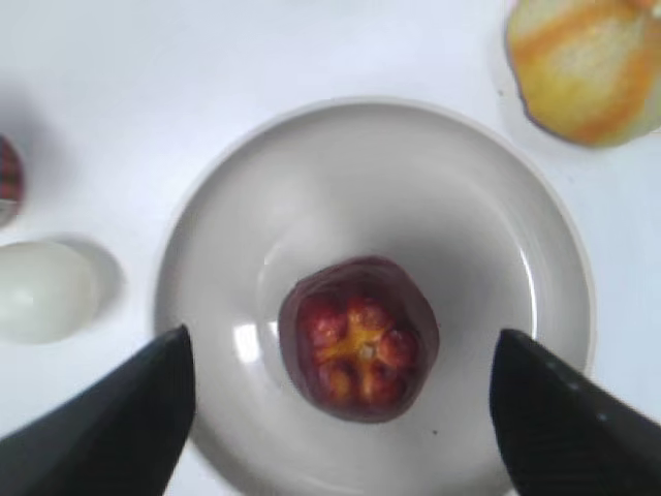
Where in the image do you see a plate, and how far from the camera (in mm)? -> column 537, row 238, 266mm
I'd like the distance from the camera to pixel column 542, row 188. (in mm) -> Roughly 258mm
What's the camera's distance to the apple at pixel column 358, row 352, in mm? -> Roughly 183mm
